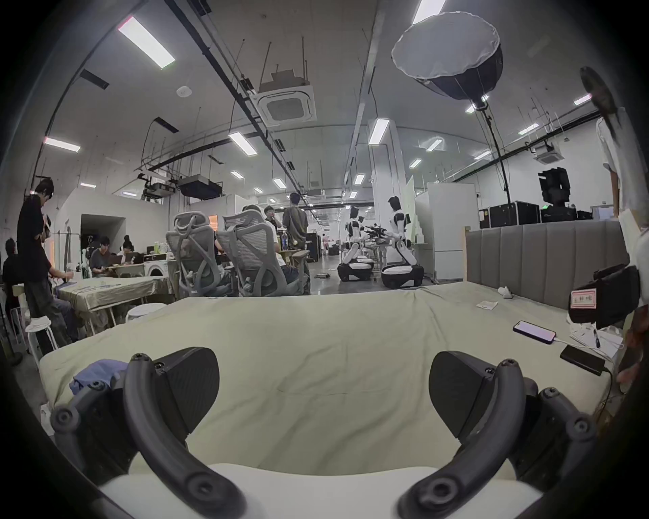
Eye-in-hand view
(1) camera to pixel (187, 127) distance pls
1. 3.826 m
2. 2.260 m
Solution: 1
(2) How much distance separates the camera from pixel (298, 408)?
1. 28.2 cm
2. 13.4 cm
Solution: 1
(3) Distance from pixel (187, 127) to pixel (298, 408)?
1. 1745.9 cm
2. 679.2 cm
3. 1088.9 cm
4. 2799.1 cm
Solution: 2
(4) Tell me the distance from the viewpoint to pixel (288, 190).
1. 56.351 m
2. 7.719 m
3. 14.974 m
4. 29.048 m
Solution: 2
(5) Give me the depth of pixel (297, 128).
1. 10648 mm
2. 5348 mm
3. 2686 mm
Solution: 2
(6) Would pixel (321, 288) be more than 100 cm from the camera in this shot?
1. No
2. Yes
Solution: 2
